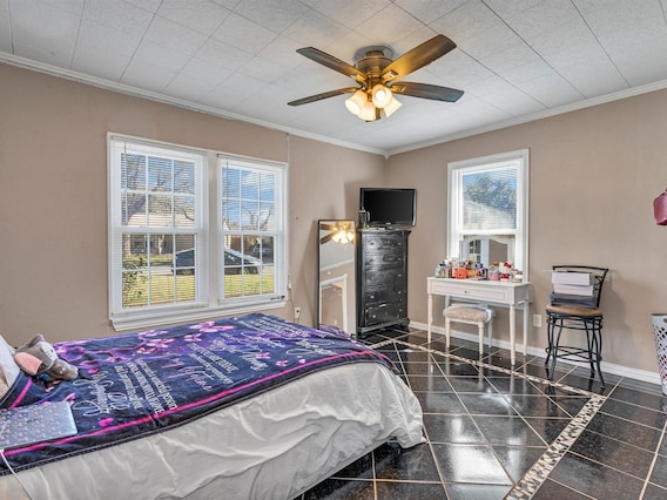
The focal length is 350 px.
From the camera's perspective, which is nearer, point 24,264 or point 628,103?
point 24,264

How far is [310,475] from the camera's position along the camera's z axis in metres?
1.71

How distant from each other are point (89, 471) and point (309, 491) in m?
1.04

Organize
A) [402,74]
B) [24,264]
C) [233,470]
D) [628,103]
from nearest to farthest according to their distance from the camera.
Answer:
[233,470], [402,74], [24,264], [628,103]

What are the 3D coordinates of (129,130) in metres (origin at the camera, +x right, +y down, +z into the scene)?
(-1.81, -1.06, 3.15)

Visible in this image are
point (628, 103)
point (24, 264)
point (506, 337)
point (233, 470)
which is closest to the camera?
point (233, 470)

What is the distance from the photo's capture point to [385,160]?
5.43 metres

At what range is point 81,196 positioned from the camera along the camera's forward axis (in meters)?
2.93

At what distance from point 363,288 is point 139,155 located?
9.50ft

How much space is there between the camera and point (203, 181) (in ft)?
11.9

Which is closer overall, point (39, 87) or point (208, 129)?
point (39, 87)

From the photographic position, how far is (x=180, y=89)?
3.18m

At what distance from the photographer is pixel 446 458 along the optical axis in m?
2.05

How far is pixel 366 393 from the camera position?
196cm

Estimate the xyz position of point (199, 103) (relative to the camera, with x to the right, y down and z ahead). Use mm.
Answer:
(-1328, -1447, 3508)

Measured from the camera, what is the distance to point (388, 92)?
93.4 inches

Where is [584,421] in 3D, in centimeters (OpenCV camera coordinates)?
(173, 118, 244)

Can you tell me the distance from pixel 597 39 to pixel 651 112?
4.20ft

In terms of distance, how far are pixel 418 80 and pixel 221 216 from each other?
91.7 inches

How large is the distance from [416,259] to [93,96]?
4.07 m

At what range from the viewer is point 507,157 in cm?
406

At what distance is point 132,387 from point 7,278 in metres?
1.87

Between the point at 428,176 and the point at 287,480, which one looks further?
the point at 428,176
